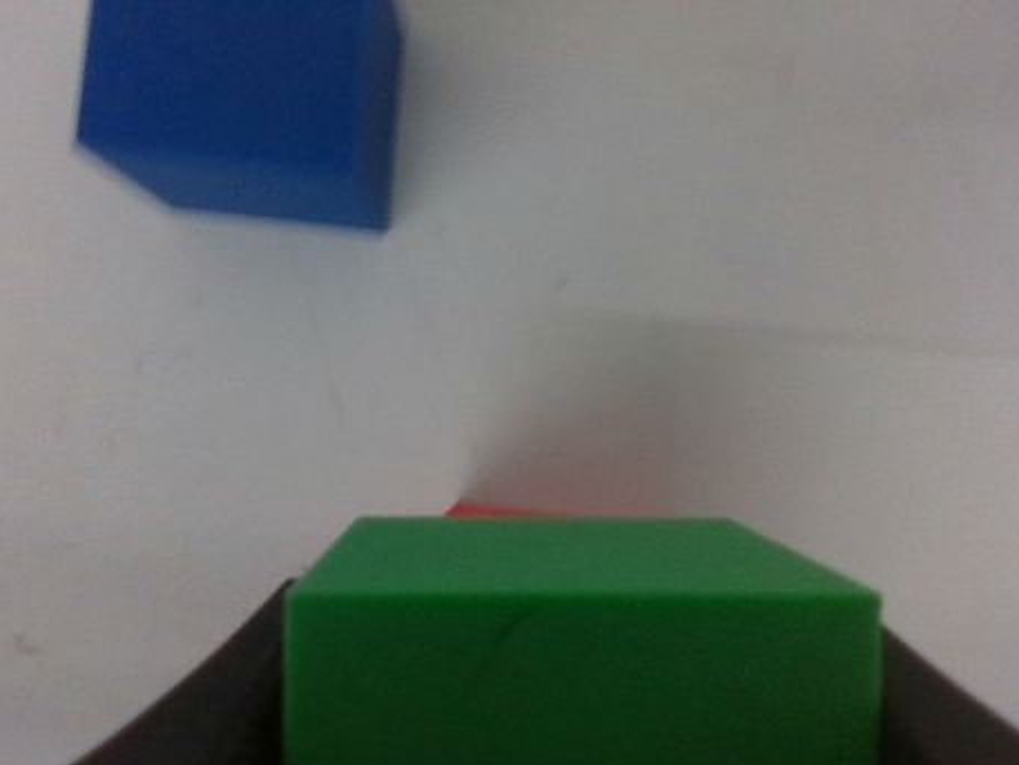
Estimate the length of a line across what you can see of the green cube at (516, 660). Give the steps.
Physical size ≈ 5.4 cm
Edges: (286, 660), (879, 660)
Size in pixels = 879 - 286 = 593 px
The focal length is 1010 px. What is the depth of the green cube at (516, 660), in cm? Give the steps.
Depth = focal length · physical size / size in pixels = 1010 · 5.4 / 593 = 9.2 cm
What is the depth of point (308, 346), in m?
0.22
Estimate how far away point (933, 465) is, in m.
0.22
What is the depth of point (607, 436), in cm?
22.1
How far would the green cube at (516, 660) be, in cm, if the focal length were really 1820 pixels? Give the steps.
Depth = focal length · physical size / size in pixels = 1820 · 5.4 / 593 = 16.6 cm
